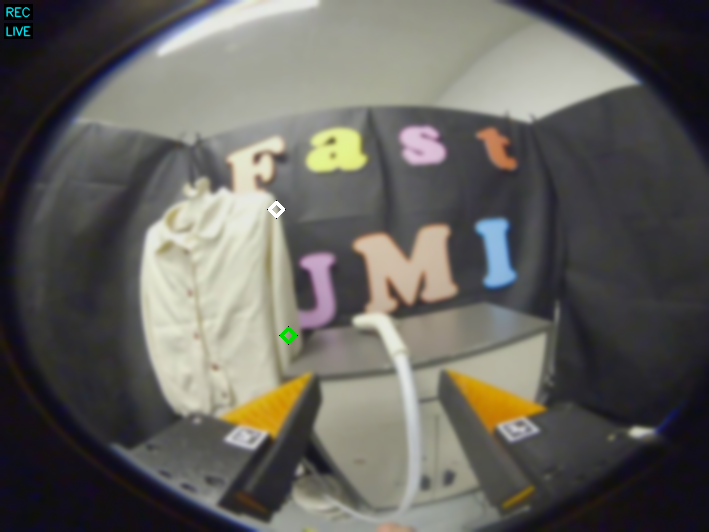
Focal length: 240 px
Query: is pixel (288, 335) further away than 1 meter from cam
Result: no
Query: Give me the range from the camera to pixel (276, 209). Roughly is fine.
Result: That's 0.48 meters.
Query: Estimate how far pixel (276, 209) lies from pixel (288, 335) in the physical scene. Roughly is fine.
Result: Somewhere around 0.30 meters.
